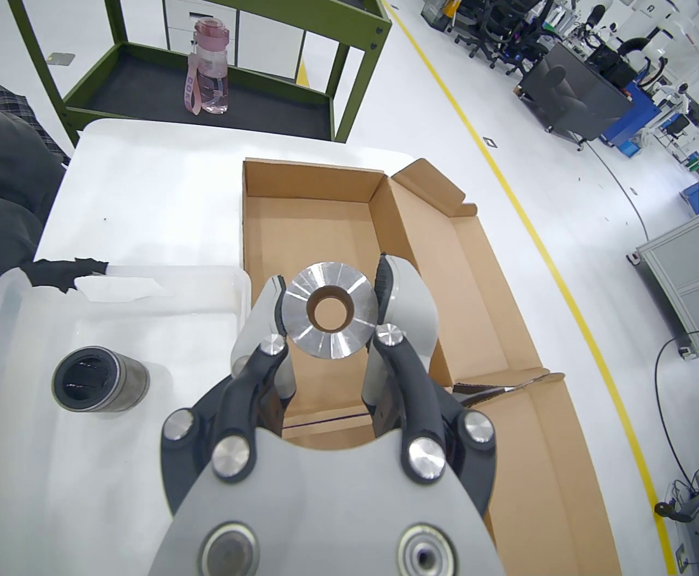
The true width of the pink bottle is seventy-three millimetres.
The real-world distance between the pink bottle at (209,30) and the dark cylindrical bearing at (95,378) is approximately seven hundred fifty-two millimetres.
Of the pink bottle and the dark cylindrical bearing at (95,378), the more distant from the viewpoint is the pink bottle.
